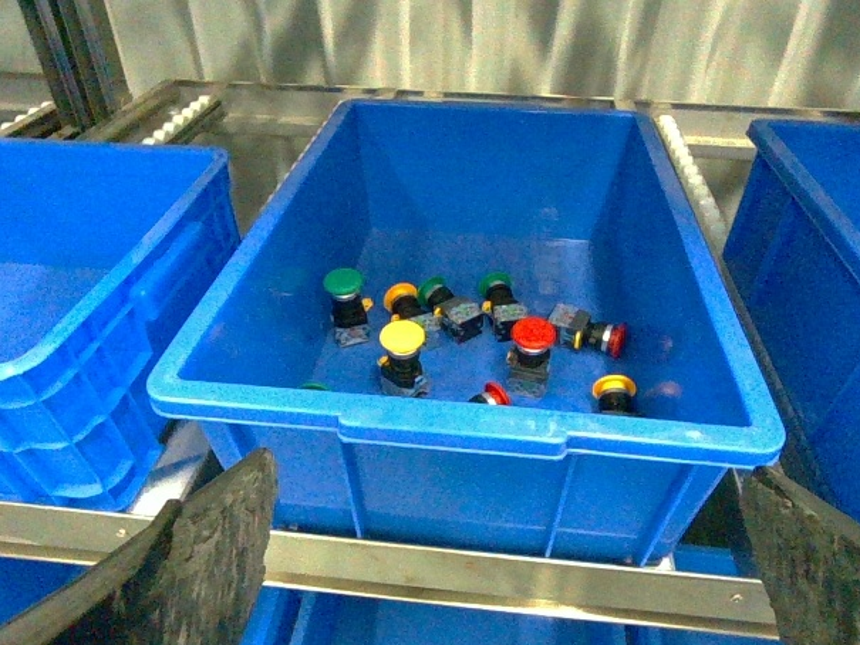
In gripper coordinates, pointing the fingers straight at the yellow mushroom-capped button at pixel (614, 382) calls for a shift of 13.8cm right and 21.6cm down.
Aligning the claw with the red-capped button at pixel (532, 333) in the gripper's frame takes 6.4cm right and 18.2cm down.
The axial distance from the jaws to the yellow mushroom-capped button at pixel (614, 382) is 35.5cm.
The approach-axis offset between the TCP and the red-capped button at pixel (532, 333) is 38.8cm.
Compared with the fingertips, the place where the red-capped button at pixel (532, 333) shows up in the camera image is higher.
